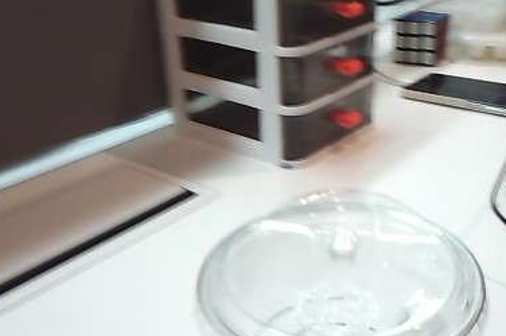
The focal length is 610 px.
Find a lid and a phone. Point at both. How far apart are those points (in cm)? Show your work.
Lid: at (342, 284), depth ≈ 20.0 cm
Phone: at (494, 98), depth ≈ 64.7 cm
Gap in the image plane ≈ 20.7 cm
Depth gap = 64.7 − 20.0 = 44.7 cm
Distance = √(gap in the image plane² + depth gap²) = √(20.7² + 44.7²) = 49.3 cm
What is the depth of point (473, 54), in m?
0.81
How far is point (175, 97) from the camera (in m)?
0.58
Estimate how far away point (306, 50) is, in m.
0.48
